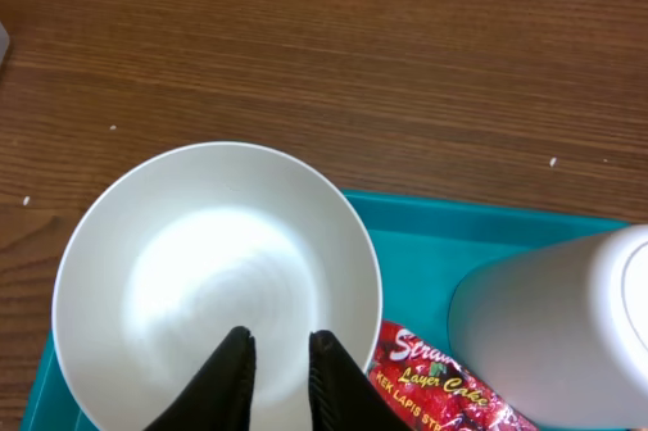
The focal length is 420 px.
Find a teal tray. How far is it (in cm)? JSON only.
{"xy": [438, 237], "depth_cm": 21.4}
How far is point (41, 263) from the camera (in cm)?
20.6
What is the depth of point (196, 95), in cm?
24.9
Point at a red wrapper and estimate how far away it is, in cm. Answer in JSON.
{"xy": [431, 391], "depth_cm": 17.1}
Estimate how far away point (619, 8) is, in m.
0.293
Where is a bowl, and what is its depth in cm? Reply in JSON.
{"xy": [221, 243], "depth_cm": 20.2}
